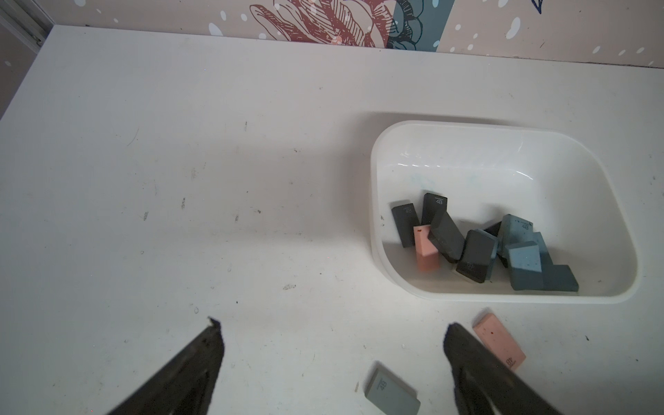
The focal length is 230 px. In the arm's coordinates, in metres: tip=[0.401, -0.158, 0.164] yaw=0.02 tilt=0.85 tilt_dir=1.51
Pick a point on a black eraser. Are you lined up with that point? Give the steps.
Black eraser: at (404, 213)
Spot straight below the gripper: (317, 315)
Error right in the picture ~ 0.096 m
Error up in the picture ~ 0.098 m
Picture right, in the arm's axes = (cos(yaw), sin(yaw)) = (cos(0.02), sin(0.02)) = (1.000, 0.020)
Picture up, in the arm's axes = (-sin(yaw), cos(yaw)) = (-0.020, 1.000)
Move = error right * picture right + error up * picture up = 0.096 * (1.000, 0.020) + 0.098 * (-0.020, 1.000) = (0.094, 0.100) m
Goal = tip + move = (0.401, -0.158) + (0.094, 0.100) = (0.495, -0.058) m
Length of the move = sqrt(0.094**2 + 0.100**2) = 0.137 m
Lined up (within 0.02 m)? 0.137 >= 0.02, so no
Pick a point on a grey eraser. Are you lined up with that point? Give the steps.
Grey eraser: at (386, 394)
Spot straight below the gripper: (317, 315)
Error right in the picture ~ 0.063 m
Error up in the picture ~ -0.060 m
Picture right, in the arm's axes = (cos(yaw), sin(yaw)) = (cos(0.02), sin(0.02)) = (1.000, 0.020)
Picture up, in the arm's axes = (-sin(yaw), cos(yaw)) = (-0.020, 1.000)
Move = error right * picture right + error up * picture up = 0.063 * (1.000, 0.020) + (-0.060) * (-0.020, 1.000) = (0.064, -0.059) m
Goal = tip + move = (0.401, -0.158) + (0.064, -0.059) = (0.465, -0.217) m
Length of the move = sqrt(0.064**2 + (-0.059)**2) = 0.087 m
Lined up (within 0.02 m)? 0.087 >= 0.02, so no
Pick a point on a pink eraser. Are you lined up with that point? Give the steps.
Pink eraser: at (489, 329)
Spot straight below the gripper: (317, 315)
Error right in the picture ~ 0.172 m
Error up in the picture ~ -0.012 m
Picture right, in the arm's axes = (cos(yaw), sin(yaw)) = (cos(0.02), sin(0.02)) = (1.000, 0.020)
Picture up, in the arm's axes = (-sin(yaw), cos(yaw)) = (-0.020, 1.000)
Move = error right * picture right + error up * picture up = 0.172 * (1.000, 0.020) + (-0.012) * (-0.020, 1.000) = (0.172, -0.009) m
Goal = tip + move = (0.401, -0.158) + (0.172, -0.009) = (0.573, -0.167) m
Length of the move = sqrt(0.172**2 + (-0.009)**2) = 0.172 m
Lined up (within 0.02 m)? 0.172 >= 0.02, so no
